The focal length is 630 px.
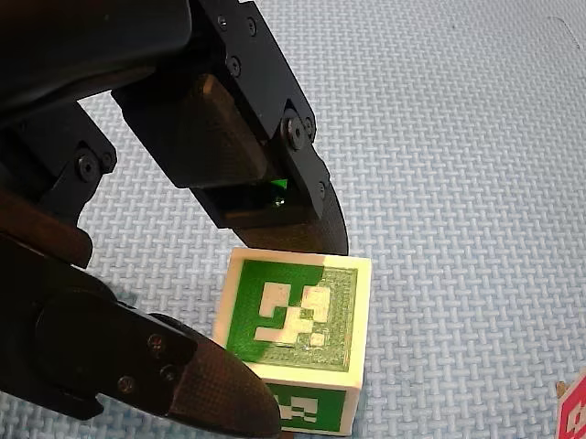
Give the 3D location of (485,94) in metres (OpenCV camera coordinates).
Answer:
(0.096, -0.063, 0.227)

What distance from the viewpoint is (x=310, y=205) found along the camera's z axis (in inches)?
5.19

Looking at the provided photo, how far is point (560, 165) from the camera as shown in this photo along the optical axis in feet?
0.655

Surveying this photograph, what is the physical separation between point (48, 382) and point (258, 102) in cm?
6.3

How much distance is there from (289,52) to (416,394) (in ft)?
0.525

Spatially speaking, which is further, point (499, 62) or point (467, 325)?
point (499, 62)

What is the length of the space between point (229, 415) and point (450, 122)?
0.517ft

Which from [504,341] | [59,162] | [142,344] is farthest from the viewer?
[504,341]

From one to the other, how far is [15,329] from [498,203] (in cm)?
16.1

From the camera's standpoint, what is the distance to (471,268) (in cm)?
17.4

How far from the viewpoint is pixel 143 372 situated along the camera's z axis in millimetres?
94

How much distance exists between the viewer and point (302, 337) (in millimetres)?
127

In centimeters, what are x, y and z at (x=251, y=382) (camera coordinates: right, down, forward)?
(0.0, 2.3, 10.8)

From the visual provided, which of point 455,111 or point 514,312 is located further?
point 455,111

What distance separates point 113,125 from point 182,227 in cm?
6.3

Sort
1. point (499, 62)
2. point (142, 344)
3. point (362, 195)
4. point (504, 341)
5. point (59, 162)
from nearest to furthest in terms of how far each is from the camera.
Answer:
point (142, 344)
point (59, 162)
point (504, 341)
point (362, 195)
point (499, 62)

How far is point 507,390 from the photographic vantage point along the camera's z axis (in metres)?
0.148

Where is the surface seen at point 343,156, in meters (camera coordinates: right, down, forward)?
(0.032, -0.032, 0.207)

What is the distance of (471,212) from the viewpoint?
0.188 meters

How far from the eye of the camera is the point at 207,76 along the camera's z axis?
10.6 centimetres

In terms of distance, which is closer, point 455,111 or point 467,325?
point 467,325

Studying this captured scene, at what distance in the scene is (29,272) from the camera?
0.273 feet

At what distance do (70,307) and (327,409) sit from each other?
6.6 cm
